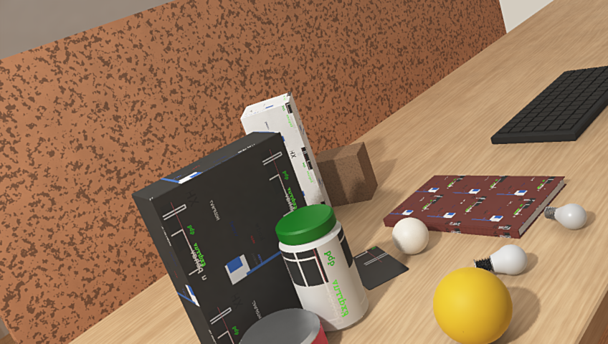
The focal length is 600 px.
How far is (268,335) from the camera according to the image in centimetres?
58.0

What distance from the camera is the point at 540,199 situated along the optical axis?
697 mm

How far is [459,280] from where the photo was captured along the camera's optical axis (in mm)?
501

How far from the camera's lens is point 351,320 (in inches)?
23.66

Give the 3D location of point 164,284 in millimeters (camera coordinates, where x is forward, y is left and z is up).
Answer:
(862, 202, -163)

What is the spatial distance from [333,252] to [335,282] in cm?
3.0

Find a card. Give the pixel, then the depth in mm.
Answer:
(377, 267), 700 mm

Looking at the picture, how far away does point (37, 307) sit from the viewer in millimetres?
941

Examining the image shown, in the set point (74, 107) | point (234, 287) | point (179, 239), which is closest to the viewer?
point (179, 239)

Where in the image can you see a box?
[347,174]

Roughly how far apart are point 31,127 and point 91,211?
0.169 meters

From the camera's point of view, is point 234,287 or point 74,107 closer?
point 234,287

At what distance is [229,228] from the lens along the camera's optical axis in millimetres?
606

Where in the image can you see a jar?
(322,266)

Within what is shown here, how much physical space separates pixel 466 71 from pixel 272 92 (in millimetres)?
479

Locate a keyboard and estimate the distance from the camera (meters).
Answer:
(559, 109), 0.933 meters

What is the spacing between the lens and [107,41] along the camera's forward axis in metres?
1.028

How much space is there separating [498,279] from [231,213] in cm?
26.3

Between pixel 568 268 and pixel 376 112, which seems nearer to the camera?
pixel 568 268

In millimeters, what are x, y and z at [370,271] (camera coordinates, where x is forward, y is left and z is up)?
(697, -78, -117)

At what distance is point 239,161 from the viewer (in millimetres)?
608
